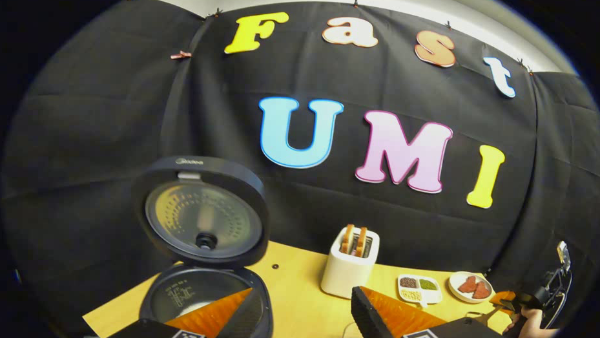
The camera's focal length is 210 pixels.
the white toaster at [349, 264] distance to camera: 0.45 metres
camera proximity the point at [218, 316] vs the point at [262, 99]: the point at [218, 316]
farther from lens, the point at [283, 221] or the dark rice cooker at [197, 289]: the point at [283, 221]
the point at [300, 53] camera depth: 0.78 metres
